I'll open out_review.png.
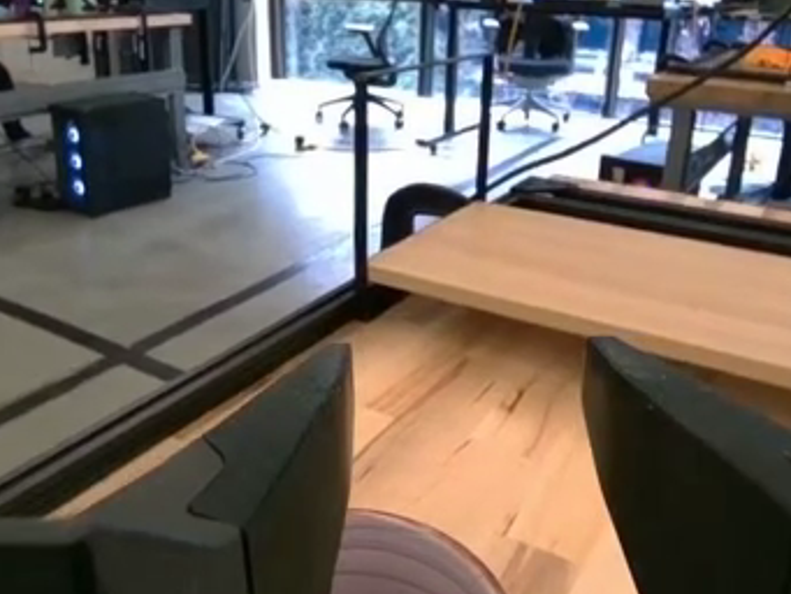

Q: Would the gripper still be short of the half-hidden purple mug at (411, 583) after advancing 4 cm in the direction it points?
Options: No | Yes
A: Yes
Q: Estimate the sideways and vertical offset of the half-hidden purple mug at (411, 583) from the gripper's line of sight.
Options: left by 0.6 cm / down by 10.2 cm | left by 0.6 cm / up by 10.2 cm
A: left by 0.6 cm / down by 10.2 cm
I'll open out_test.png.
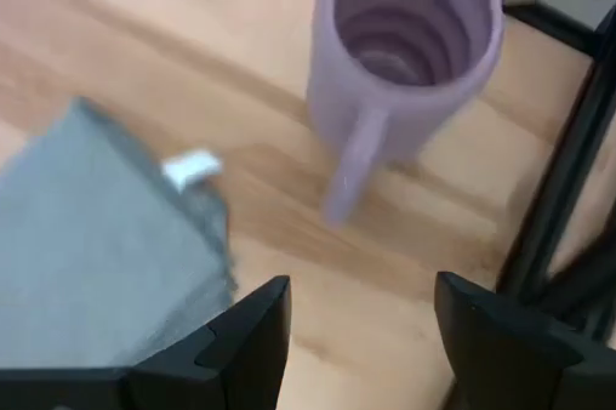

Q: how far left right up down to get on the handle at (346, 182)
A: left by 0.1 cm / up by 1.1 cm
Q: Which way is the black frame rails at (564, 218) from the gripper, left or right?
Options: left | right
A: right
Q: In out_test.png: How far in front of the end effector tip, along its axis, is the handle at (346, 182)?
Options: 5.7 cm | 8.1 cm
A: 8.1 cm
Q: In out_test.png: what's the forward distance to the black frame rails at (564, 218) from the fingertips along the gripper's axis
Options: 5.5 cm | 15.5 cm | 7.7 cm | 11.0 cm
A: 15.5 cm
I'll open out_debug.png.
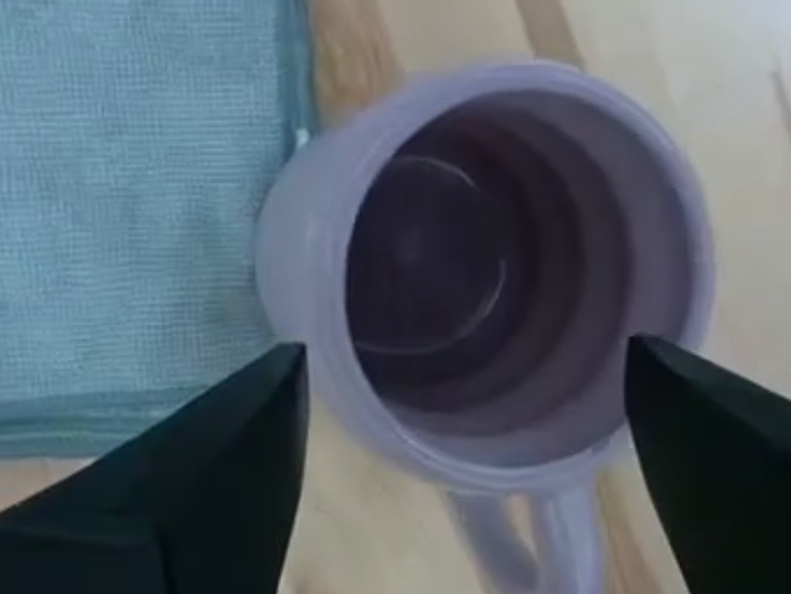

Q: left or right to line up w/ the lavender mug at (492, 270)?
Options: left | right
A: right
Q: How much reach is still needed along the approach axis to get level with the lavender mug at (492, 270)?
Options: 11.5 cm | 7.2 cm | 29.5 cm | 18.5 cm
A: 11.5 cm
